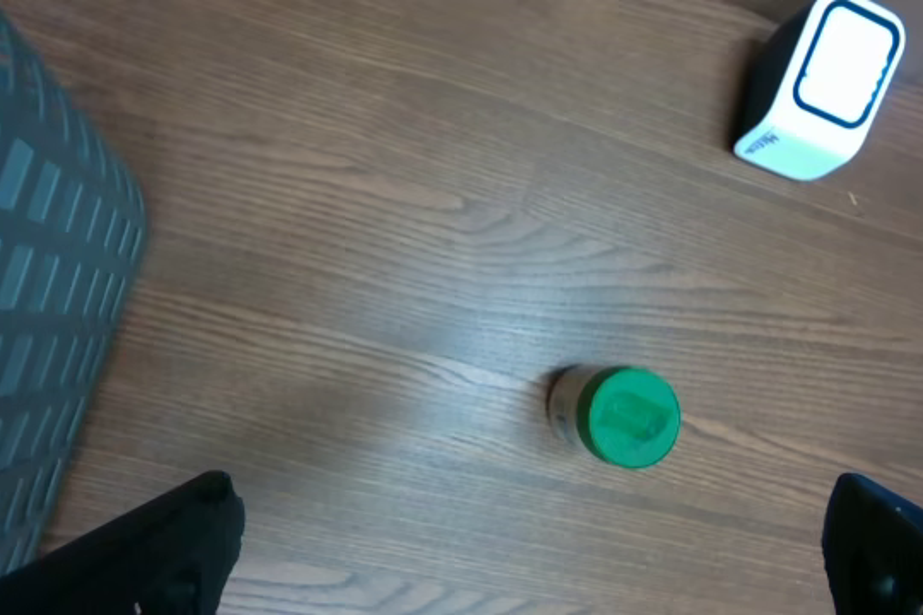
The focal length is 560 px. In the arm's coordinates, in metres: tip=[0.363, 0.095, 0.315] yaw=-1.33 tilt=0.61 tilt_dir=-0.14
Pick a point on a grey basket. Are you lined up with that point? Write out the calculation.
Grey basket: at (52, 190)
Where the gripper would land, going straight down: (398, 398)
Error right in the picture ≈ -0.152 m
Error up in the picture ≈ 0.093 m
Picture right, in the arm's axes = (cos(yaw), sin(yaw)) = (cos(-1.33), sin(-1.33)) = (0.238, -0.971)
Picture up, in the arm's axes = (-sin(yaw), cos(yaw)) = (0.971, 0.238)
Move = error right × picture right + error up × picture up = -0.152 × (0.238, -0.971) + 0.093 × (0.971, 0.238) = (0.054, 0.170) m
New position = tip + move = (0.363, 0.095) + (0.054, 0.170) = (0.417, 0.265) m
Length of the move = √(0.054² + 0.170²) = 0.178 m
Lined up (within 0.02 m)? 0.178 ≥ 0.02, so no
